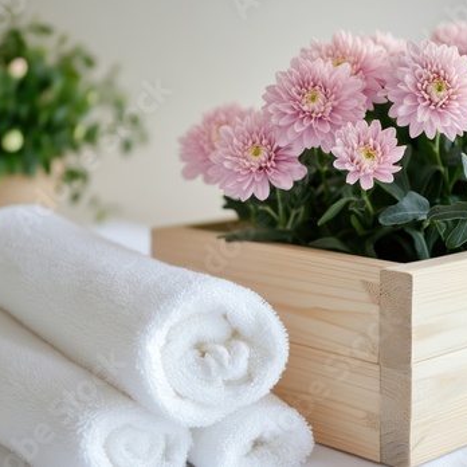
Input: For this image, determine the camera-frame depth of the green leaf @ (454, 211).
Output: approximately 99.5 centimeters
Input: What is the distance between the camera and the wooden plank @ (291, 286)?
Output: approximately 104.5 centimeters
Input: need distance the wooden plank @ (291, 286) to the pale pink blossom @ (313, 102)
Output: approximately 14.2 centimeters
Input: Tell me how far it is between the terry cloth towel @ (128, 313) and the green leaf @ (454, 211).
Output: approximately 24.4 centimeters
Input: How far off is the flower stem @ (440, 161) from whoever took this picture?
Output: approximately 107.0 centimeters
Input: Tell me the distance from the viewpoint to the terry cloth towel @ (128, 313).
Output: approximately 93.6 centimeters
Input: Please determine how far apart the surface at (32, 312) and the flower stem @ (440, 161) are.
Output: approximately 33.0 centimeters
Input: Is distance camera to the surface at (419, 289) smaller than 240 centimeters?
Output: yes
